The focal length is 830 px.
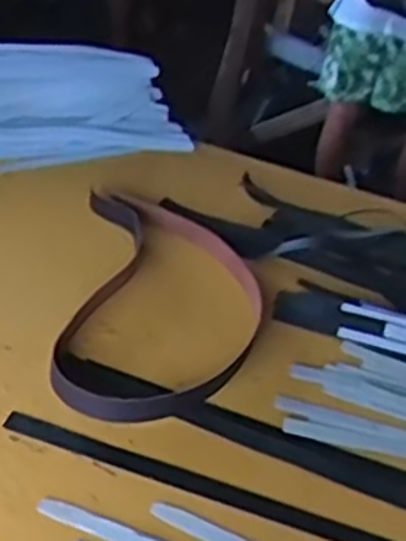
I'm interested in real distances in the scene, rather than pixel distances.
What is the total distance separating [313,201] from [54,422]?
0.650 m

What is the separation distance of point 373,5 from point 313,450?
1.760 meters

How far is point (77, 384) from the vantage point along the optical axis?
0.976m

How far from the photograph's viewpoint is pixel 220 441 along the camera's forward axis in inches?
37.61

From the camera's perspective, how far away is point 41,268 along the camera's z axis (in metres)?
1.144

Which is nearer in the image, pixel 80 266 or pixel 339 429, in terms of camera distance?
pixel 339 429

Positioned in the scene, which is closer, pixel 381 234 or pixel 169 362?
pixel 169 362

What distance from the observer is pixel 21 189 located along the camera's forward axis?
131.1 cm

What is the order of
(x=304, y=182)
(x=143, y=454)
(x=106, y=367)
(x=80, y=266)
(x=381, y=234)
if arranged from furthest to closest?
(x=304, y=182) > (x=381, y=234) > (x=80, y=266) > (x=106, y=367) > (x=143, y=454)

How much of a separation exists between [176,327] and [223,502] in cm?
27.8

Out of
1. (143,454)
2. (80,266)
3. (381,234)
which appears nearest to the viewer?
(143,454)

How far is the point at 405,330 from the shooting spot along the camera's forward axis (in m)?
1.150

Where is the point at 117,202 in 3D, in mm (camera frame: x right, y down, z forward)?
(-130, -100, 1261)

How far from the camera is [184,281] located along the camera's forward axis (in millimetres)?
1191

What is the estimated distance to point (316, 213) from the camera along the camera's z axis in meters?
1.402

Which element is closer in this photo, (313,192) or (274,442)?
(274,442)

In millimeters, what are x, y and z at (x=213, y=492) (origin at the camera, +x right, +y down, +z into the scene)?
(12, 240, 887)

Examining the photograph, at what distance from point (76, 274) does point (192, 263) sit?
179 mm

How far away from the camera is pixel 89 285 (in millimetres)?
1117

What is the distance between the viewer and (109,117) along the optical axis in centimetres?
156.4

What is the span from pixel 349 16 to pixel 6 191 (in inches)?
61.55

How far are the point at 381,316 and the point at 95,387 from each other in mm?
417

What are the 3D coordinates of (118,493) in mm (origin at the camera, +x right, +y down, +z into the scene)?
(-89, 239, 867)
